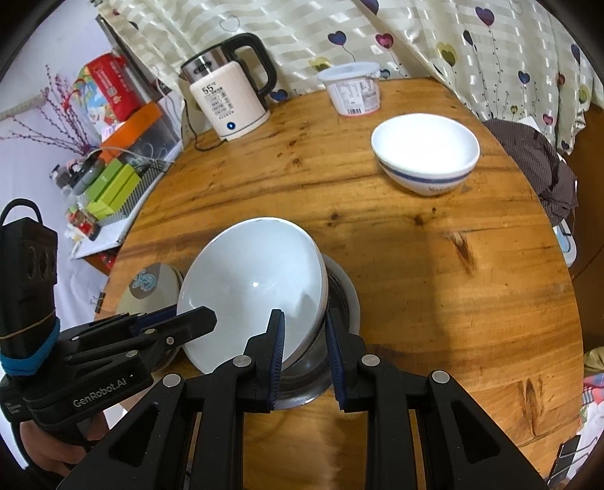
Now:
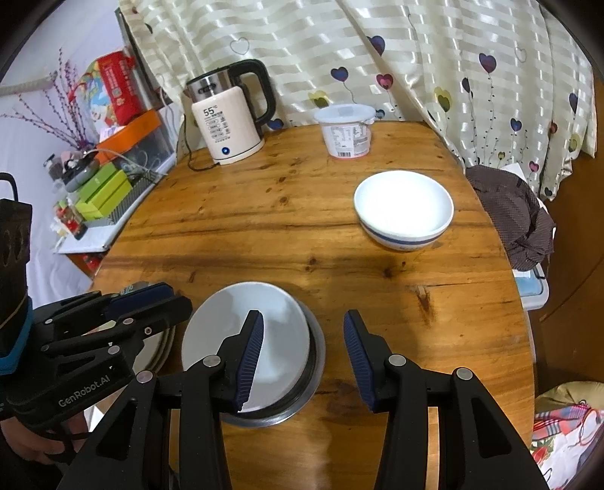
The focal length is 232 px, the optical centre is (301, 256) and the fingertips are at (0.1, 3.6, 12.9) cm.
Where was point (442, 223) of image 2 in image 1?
[470, 158]
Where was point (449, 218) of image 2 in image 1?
[476, 155]
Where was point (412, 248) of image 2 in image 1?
[442, 189]
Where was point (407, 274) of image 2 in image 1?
[439, 221]
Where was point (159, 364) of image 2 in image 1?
[171, 357]
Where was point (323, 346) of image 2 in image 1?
[357, 305]
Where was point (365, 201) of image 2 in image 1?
[386, 143]
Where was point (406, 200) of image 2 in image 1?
[427, 143]
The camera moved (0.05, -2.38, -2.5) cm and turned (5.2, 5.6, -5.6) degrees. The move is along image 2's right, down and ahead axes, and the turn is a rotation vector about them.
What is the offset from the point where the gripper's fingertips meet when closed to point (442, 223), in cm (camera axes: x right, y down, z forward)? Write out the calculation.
In image 1: (470, 158)
Lens distortion: too large to triangulate
Estimated depth ≈ 20.5 cm
Right of the camera ≈ 14.5 cm
Down from the camera ≈ -3.4 cm
Offset = (right, down, depth) − fingertips = (14.5, -3.4, 20.5) − (0.1, 3.6, 12.9) = (14.4, -7.0, 7.6) cm
Between the fingers? no
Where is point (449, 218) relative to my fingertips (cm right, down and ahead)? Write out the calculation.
In image 1: (476, 155)
Lens distortion: too large to triangulate
Estimated depth ≈ 19.5 cm
Right of the camera ≈ 14.7 cm
Down from the camera ≈ -3.7 cm
Offset = (right, down, depth) − fingertips = (14.7, -3.7, 19.5) − (0.1, 3.6, 12.9) = (14.6, -7.3, 6.6) cm
Between the fingers? no
